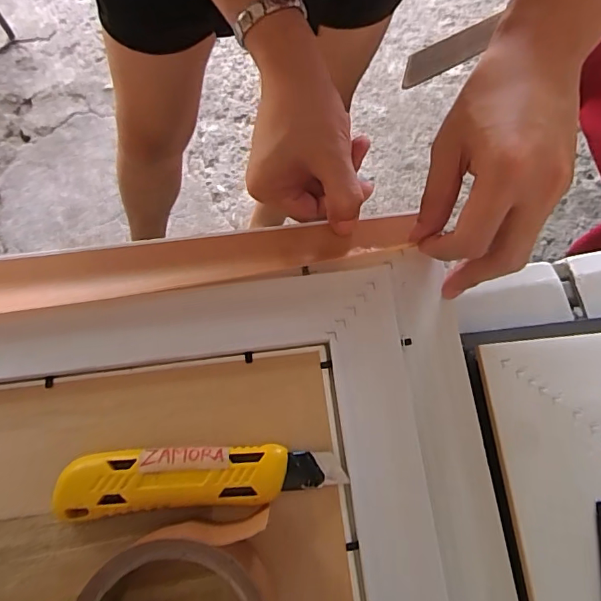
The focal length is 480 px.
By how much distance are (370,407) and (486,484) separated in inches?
3.21

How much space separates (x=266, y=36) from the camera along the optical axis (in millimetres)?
300

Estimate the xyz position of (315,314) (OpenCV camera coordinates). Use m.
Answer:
(0.010, 0.009, 0.309)

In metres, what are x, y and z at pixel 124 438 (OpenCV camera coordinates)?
(-0.104, 0.082, 0.287)

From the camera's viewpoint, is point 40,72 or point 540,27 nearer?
point 540,27

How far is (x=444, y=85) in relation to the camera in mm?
1260

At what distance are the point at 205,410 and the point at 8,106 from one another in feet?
4.346

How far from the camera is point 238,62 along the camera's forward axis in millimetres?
1260

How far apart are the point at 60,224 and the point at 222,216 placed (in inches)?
15.16

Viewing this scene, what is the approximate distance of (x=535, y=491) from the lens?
27.2cm

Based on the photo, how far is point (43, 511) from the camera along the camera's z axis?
278 millimetres

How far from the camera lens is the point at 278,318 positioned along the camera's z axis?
313mm

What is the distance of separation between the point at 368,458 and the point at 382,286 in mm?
106

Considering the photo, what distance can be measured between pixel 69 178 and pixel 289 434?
3.738 feet

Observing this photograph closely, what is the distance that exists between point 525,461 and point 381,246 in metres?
0.156

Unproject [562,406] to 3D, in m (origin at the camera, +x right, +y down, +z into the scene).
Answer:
(0.156, 0.063, 0.288)

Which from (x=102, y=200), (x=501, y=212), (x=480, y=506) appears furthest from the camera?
(x=102, y=200)

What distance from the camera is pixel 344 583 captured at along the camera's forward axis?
0.885ft

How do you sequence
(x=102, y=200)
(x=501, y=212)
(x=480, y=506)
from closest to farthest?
(x=501, y=212) < (x=480, y=506) < (x=102, y=200)

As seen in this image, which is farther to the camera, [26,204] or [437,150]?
[26,204]

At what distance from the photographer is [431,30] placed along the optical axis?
133.2cm

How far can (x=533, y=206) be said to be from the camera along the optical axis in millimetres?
254

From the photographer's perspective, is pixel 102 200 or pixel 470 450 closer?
pixel 470 450
